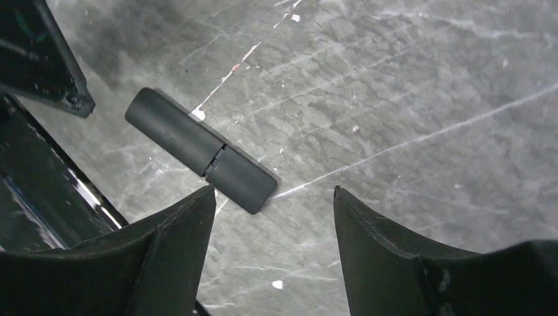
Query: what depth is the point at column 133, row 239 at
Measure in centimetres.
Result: 7.8
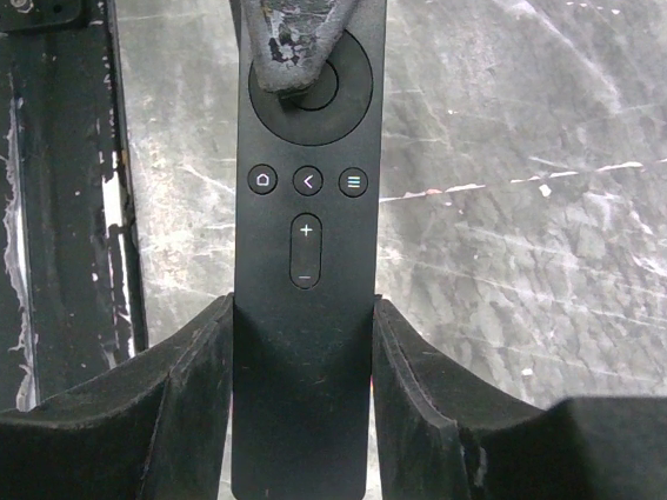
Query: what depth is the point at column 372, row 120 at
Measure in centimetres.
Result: 13.4
